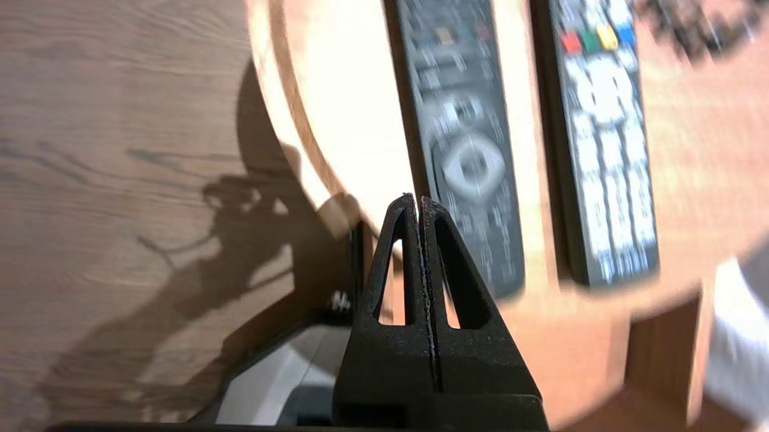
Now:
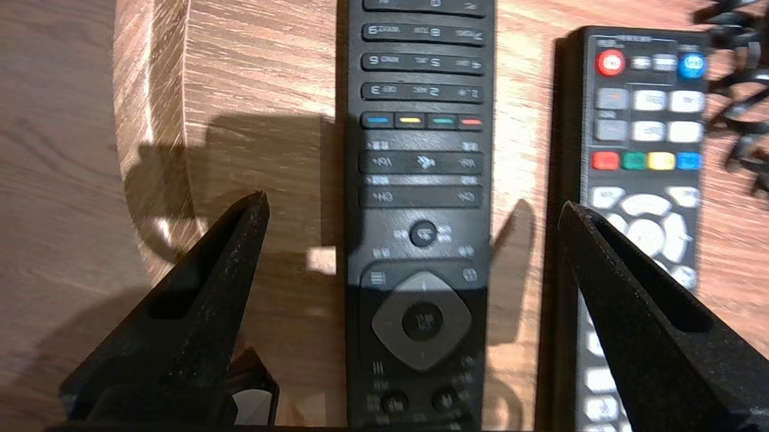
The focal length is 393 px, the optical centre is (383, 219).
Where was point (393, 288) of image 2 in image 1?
[452, 148]
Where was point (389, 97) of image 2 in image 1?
[430, 22]
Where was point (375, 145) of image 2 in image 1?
[426, 54]
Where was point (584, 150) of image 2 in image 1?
[557, 37]
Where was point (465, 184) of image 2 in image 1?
[486, 71]
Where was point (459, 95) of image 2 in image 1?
[473, 13]
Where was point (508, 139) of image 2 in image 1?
[505, 42]
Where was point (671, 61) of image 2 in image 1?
out of view
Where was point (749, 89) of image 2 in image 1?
out of view
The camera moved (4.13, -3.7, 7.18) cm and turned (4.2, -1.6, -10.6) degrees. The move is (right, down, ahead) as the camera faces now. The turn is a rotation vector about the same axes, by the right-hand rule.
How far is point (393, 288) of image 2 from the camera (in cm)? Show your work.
Same point in image 1: (452, 148)
Lens distortion: small
With the camera's turn undone = (452, 148) rotated by (-4.2, 1.6, 10.6) degrees = (472, 192)
Parallax in y = 192 - 288 = -96 px
Pixels from centre = 192 - 219 = -27 px
Depth = (focal length * move down - pixels from centre * move ahead) / parallax = (393 * (-3.7) - (-27) * 7.18) / (-96) = (-1454.1 - (-193.86)) / (-96) = -1260.24 / (-96) = 13.1 cm
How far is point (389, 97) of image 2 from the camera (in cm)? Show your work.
Same point in image 1: (430, 22)
Lens distortion: small
With the camera's turn undone = (430, 22) rotated by (-4.2, 1.6, 10.6) degrees = (471, 68)
Parallax in x = 471 - 389 = 82 px
Pixels from centre = 471 - 383 = 88 px
Depth = (focal length * move right - pixels from centre * move ahead) / parallax = (393 * 4.13 - 88 * 7.18) / 82 = (1623.09 - 631.84) / 82 = 991.25 / 82 = 12.1 cm
